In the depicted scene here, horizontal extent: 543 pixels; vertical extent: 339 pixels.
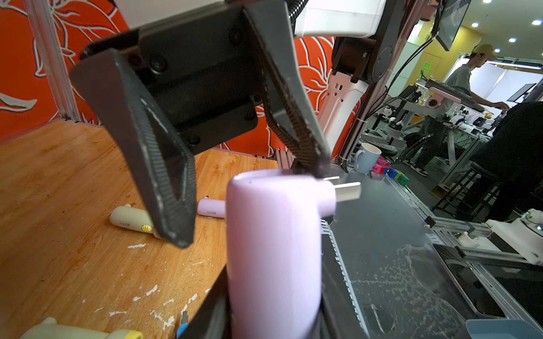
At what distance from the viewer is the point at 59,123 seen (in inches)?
23.01

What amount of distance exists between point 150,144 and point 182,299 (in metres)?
0.329

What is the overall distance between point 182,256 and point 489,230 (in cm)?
92.3

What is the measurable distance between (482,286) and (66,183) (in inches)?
39.38

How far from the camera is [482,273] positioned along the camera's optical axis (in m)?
0.496

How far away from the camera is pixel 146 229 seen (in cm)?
35.6

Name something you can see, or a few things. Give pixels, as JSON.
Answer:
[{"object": "lilac flashlight", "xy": [273, 234]}]

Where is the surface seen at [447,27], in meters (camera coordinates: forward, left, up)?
(0.512, -0.466, 0.345)

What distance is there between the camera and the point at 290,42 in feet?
0.273

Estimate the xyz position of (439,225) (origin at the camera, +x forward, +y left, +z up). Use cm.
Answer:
(61.9, -53.7, -18.7)

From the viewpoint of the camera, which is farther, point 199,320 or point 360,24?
point 360,24

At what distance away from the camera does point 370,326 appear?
337mm

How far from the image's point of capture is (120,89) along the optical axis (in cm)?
7.0

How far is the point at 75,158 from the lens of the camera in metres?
0.487

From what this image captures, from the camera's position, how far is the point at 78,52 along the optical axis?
59.2 cm

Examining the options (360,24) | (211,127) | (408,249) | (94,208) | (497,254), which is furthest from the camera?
(497,254)

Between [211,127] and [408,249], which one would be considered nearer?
[211,127]

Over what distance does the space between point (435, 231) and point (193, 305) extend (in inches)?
27.83
